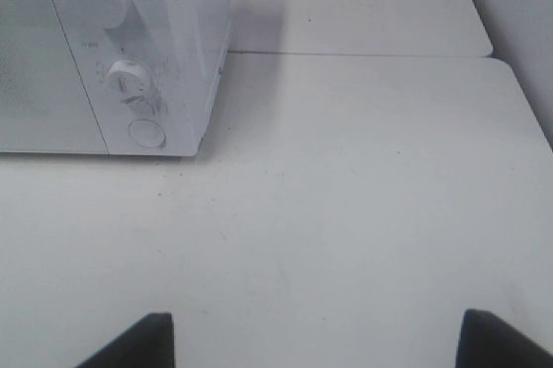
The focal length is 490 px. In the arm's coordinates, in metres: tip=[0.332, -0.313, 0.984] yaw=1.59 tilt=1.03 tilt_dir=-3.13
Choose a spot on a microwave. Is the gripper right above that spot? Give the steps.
Microwave: pixel (110, 74)
Going straight down, the gripper lands: below the image
Error right in the image ≈ -0.172 m
Error up in the image ≈ 0.319 m
Image right, in the arm's axes = (cos(yaw), sin(yaw)) = (cos(1.59), sin(1.59)) = (-0.019, 1.000)
Image up, in the arm's axes = (-sin(yaw), cos(yaw)) = (-1.000, -0.019)
Move = error right · image right + error up · image up = -0.172 · (-0.019, 1.000) + 0.319 · (-1.000, -0.019) = (-0.316, -0.178) m
Goal = tip + move = (0.332, -0.313) + (-0.316, -0.178) = (0.016, -0.491) m
Distance to move = √((-0.316)² + (-0.178)²) = 0.363 m
Lined up (within 0.02 m)? 0.363 ≥ 0.02, so no
